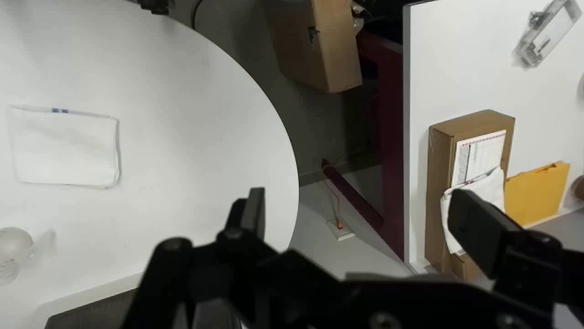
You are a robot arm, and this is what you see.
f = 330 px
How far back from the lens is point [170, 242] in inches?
4.2 inches
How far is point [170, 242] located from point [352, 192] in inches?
54.5 inches
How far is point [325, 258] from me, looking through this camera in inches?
46.2 inches
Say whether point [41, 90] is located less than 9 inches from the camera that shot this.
no
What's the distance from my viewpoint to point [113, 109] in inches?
24.0 inches
